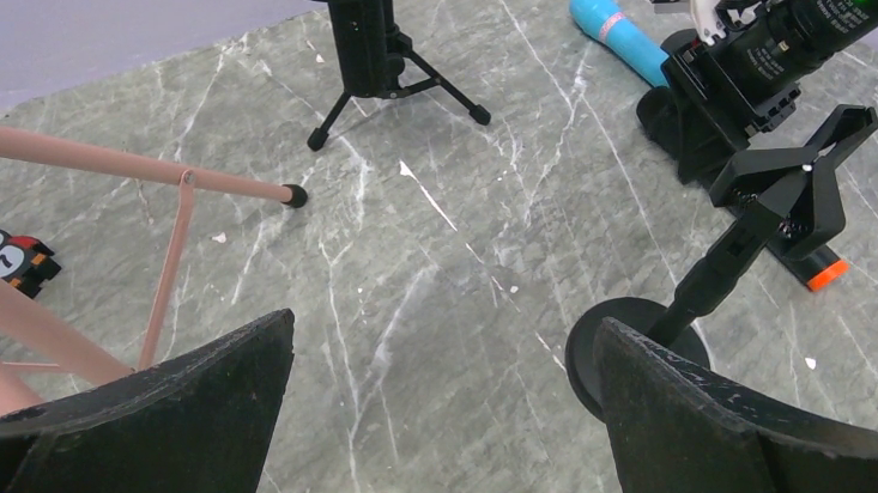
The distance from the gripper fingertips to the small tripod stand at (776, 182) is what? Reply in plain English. The distance from the fingertips to the small tripod stand at (776, 182) is 16.3 centimeters.
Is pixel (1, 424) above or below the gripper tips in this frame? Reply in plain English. In the frame, pixel (1, 424) is below the gripper tips.
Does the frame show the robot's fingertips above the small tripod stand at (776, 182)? No.
